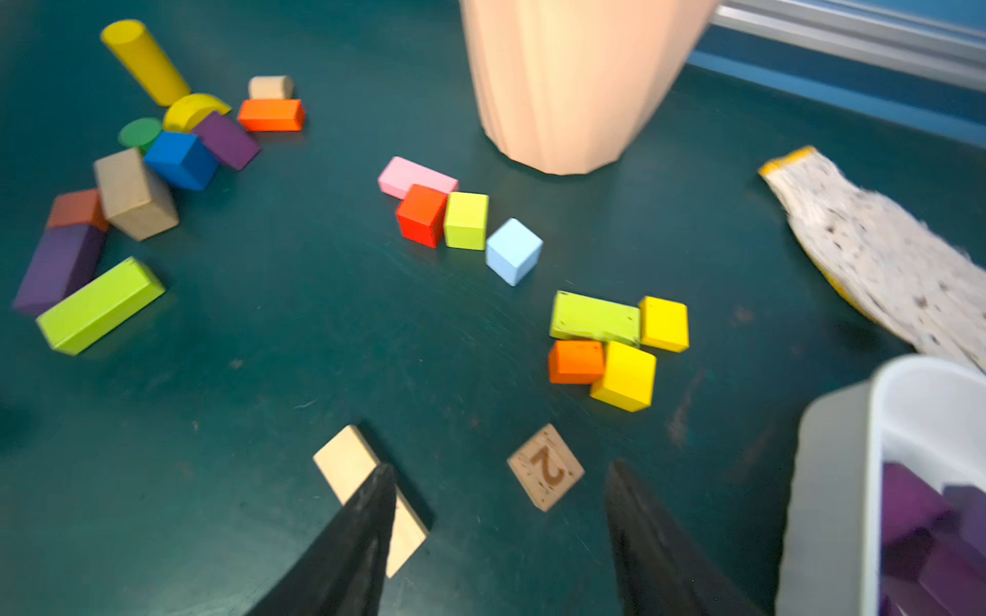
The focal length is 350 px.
Which way must the white storage bin seen at <831, 480> move to reach the wooden number tile, left or right?
left
Would the gripper fingertips overshoot the wooden number tile given a forward move of 100 millimeters? Reply YES or NO.
YES
Would the fingertips go beyond being level with the white storage bin seen at <831, 480> if the gripper moved 90 millimeters the way it points? Reply YES or NO.
YES
